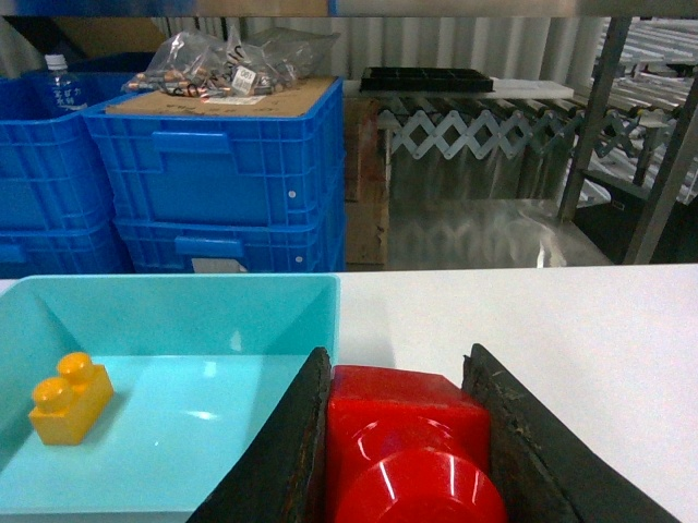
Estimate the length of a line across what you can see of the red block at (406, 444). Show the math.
Actual size ~ 3.0 cm
Edge pixels: (327, 444), (488, 444)
Size in the image = 488 - 327 = 161 px
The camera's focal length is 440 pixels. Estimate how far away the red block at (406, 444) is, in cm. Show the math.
Depth = focal length * actual size / size in the image = 440 * 3.0 / 161 = 8.2 cm
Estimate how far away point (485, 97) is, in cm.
150.7
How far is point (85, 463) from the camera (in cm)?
36.6
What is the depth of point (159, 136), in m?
0.581
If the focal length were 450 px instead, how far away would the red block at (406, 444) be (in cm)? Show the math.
Depth = focal length * actual size / size in the image = 450 * 3.0 / 161 = 8.4 cm
